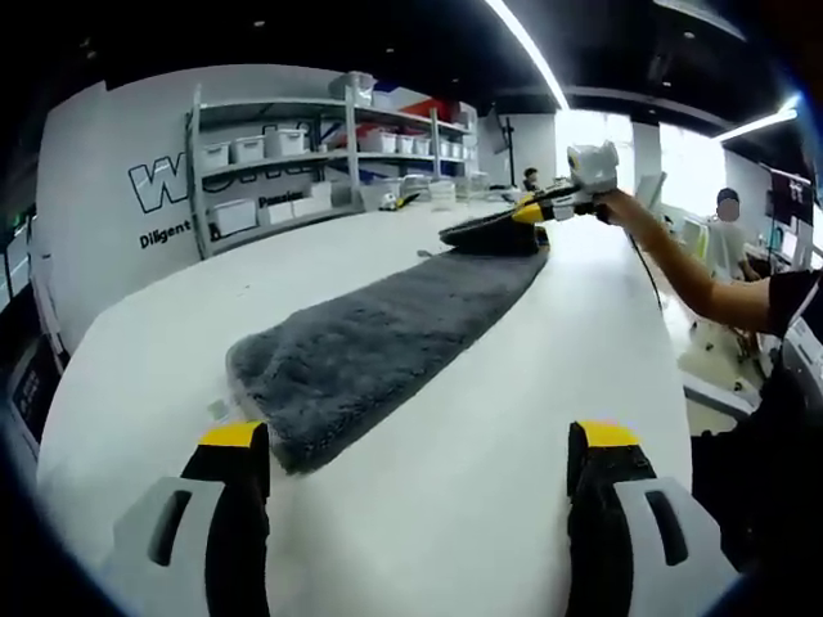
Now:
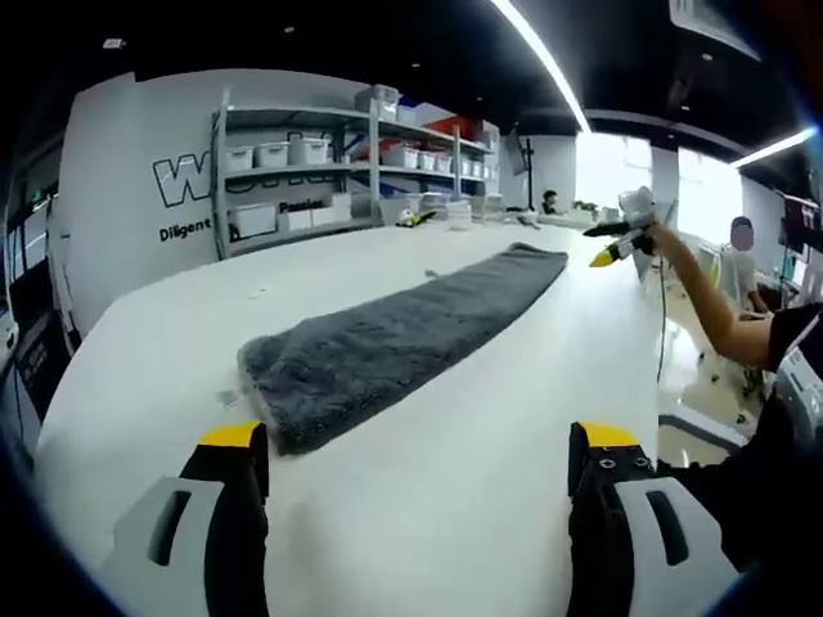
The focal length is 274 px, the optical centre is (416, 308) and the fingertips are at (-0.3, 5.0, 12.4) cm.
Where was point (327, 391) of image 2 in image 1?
[332, 392]
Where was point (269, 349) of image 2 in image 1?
[260, 349]
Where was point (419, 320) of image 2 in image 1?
[422, 302]
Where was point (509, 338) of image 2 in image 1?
[518, 317]
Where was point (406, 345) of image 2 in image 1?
[413, 330]
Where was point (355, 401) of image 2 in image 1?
[367, 401]
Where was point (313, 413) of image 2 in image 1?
[319, 420]
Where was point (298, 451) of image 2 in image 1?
[308, 469]
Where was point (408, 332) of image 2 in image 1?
[412, 316]
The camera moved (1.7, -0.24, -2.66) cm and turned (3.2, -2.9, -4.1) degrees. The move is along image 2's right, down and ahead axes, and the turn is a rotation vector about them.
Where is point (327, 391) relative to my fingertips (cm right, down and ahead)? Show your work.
Same point in image 1: (332, 392)
Lens distortion: too large to triangulate
Depth ≈ 19.8 cm
Right of the camera ≈ -7.0 cm
Down from the camera ≈ 6.5 cm
From the fingertips = (right, down, depth) − fingertips = (-7.0, 6.5, 19.8) − (-0.3, 5.0, 12.4) = (-6.7, 1.5, 7.4) cm
Between the fingers? no
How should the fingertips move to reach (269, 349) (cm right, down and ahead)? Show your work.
Same point in image 1: (260, 349)
Lens distortion: too large to triangulate
Depth ≈ 24.2 cm
Right of the camera ≈ -14.7 cm
Down from the camera ≈ 4.1 cm
From the fingertips = (right, down, depth) − fingertips = (-14.7, 4.1, 24.2) − (-0.3, 5.0, 12.4) = (-14.4, -0.9, 11.8) cm
Between the fingers? no
